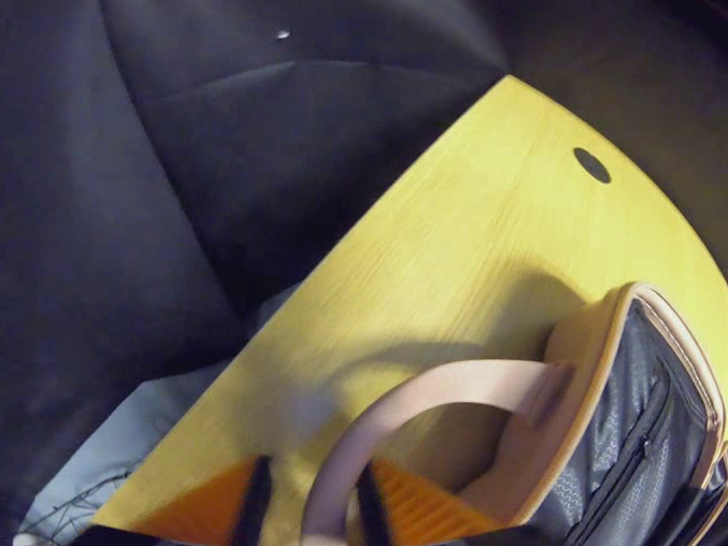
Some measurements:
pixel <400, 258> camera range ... 19.5 cm
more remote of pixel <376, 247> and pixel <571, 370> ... pixel <376, 247>
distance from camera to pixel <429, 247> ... 20.2 cm
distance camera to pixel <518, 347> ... 18.6 cm
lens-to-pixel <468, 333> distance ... 18.4 cm
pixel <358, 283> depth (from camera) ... 18.3 cm
